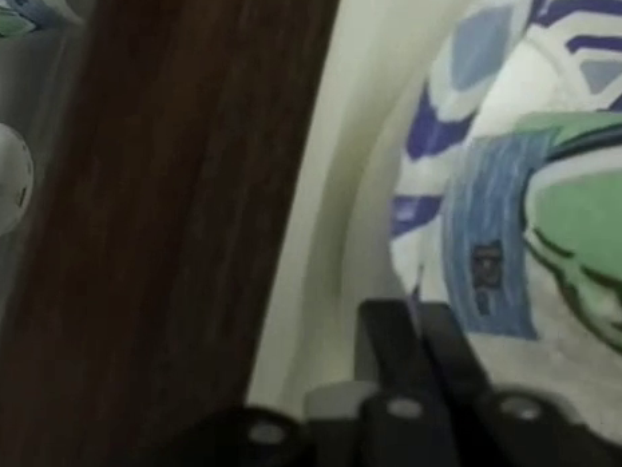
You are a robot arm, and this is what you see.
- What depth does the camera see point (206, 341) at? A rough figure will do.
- ~17 centimetres
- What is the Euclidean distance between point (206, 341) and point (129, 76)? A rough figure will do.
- ~6 centimetres
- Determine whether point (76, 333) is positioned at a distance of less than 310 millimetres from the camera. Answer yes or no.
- yes
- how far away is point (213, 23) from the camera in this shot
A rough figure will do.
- ~19 centimetres
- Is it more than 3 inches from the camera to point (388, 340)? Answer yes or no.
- yes
